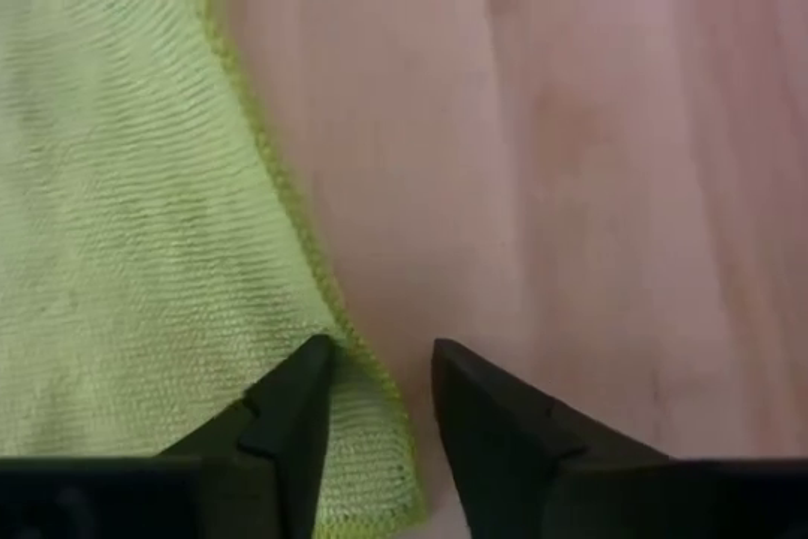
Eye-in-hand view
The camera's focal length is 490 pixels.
What horizontal-and-vertical displacement aligns the gripper with the lime-green towel at column 92, row 283?
Answer:
Left by 6.5 centimetres / up by 1.7 centimetres
Quick one: depth of the lime-green towel at column 92, row 283?
Answer:
10.8 centimetres
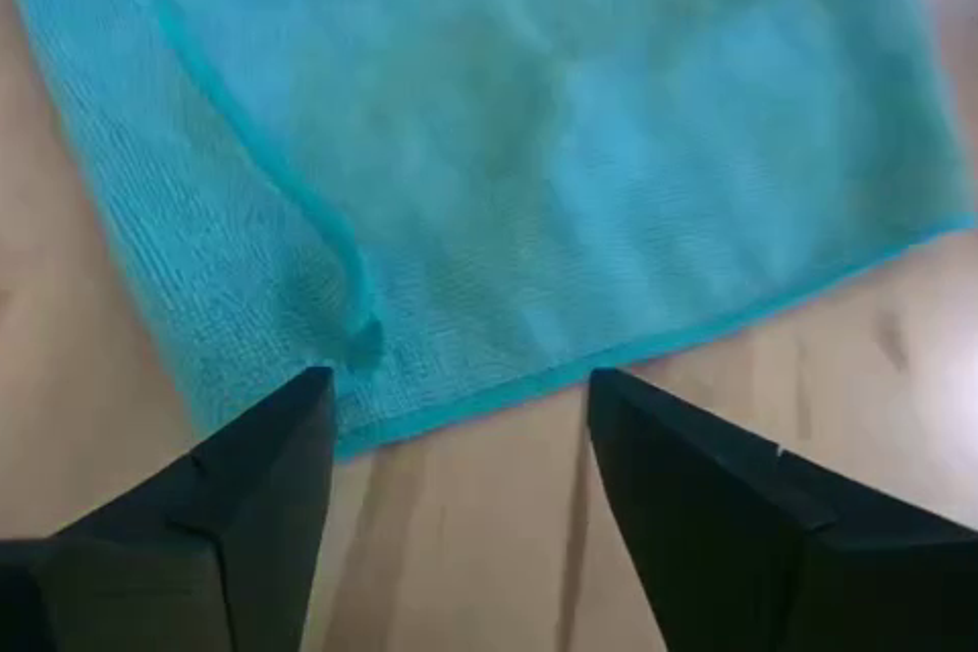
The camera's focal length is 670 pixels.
What horizontal-and-vertical displacement aligns the gripper with the turquoise towel at column 490, row 149?
Answer:
Right by 1.1 centimetres / up by 2.6 centimetres
Quick one: depth of the turquoise towel at column 490, row 149?
Answer:
18.9 centimetres
